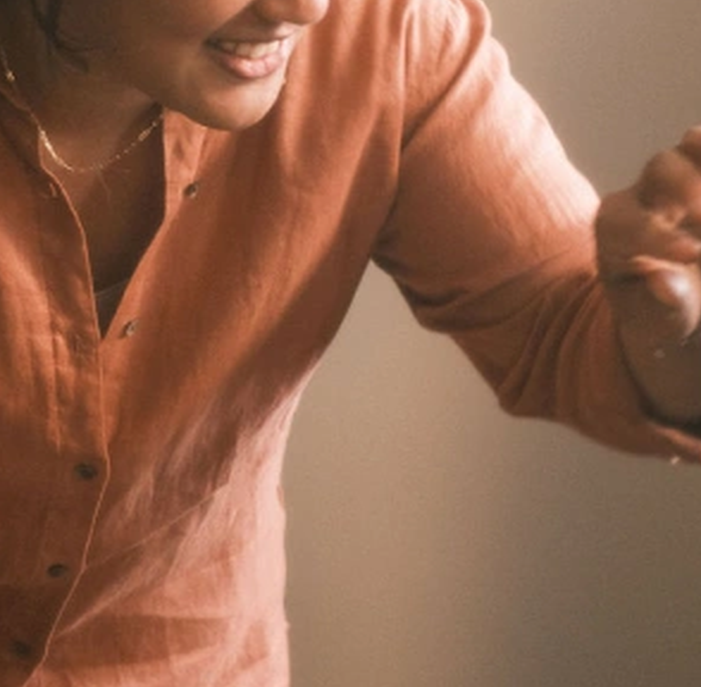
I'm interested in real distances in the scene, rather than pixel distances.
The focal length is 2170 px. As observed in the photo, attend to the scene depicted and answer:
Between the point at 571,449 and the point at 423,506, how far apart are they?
18cm

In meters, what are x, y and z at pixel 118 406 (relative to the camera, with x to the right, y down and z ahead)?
(-0.16, 0.04, 1.49)

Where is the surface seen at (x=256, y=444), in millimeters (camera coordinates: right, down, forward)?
(-67, 73, 1586)

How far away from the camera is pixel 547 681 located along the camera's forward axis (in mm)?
2466

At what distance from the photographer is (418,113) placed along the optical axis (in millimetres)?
1556

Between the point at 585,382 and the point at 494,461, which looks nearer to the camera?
the point at 585,382

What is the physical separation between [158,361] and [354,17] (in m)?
0.28

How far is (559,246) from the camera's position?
60.9 inches

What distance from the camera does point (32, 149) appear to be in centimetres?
149

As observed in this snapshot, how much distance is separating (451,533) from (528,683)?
19 centimetres

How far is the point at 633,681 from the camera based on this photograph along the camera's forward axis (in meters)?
2.47

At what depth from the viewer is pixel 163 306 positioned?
1509 millimetres

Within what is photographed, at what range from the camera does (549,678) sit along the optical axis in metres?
2.47

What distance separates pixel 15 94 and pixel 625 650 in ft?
4.02

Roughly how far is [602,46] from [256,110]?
109 cm

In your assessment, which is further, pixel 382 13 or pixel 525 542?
pixel 525 542

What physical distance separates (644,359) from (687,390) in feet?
0.11

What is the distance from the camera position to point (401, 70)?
155 centimetres

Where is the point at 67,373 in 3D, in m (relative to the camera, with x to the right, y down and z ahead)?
(-0.19, 0.02, 1.47)

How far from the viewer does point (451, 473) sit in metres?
2.44

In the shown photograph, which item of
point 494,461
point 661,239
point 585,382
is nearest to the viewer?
point 661,239

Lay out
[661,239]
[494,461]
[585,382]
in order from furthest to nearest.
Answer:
1. [494,461]
2. [585,382]
3. [661,239]

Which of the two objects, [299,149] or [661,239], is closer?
[661,239]
